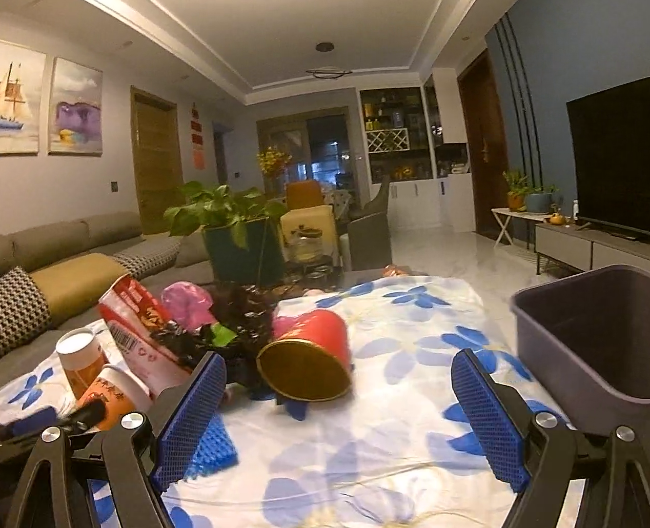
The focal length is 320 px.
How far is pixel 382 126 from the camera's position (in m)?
4.732

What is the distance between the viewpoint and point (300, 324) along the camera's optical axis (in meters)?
0.293

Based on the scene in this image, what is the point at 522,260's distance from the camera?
239.9cm

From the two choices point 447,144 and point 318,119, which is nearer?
point 447,144

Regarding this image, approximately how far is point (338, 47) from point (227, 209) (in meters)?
3.883

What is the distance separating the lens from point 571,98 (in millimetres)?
1578

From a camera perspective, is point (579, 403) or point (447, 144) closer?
point (579, 403)

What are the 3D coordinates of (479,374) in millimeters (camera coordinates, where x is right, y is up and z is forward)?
(50, -36, 90)

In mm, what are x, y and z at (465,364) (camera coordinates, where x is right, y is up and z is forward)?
(48, -35, 98)

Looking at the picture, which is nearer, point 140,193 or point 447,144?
point 140,193

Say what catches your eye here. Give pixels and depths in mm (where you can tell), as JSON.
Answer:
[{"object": "red can", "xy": [308, 363], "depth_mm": 257}, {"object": "bin", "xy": [621, 332]}]

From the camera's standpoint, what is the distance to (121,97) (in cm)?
220.2

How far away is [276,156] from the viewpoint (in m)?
3.691

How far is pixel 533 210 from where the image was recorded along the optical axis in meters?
2.149

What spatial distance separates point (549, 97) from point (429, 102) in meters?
2.782

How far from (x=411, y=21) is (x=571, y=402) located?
3.909 meters

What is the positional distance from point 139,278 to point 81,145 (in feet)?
3.966

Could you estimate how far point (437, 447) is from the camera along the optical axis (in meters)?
0.175
